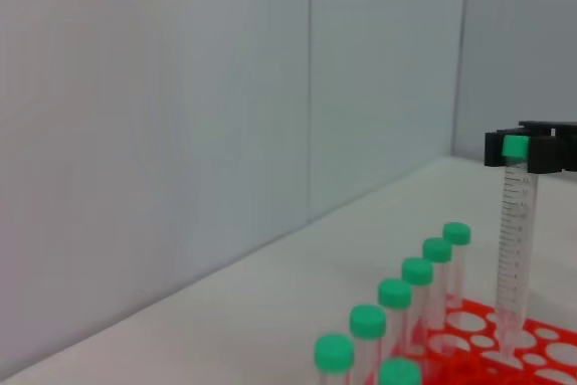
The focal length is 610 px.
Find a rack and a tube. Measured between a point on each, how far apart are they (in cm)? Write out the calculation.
Rack: at (563, 355), depth: about 43.4 cm
Tube: at (517, 254), depth: about 42.0 cm
Offset across the image: about 8.1 cm
Depth offset = 43.4 - 42.0 = 1.4 cm
Distance = sqrt(offset across the image^2 + depth offset^2) = sqrt(8.1^2 + 1.4^2) = 8.2 cm
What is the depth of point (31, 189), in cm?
47.0
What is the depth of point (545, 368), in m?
0.421
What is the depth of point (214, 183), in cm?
61.8
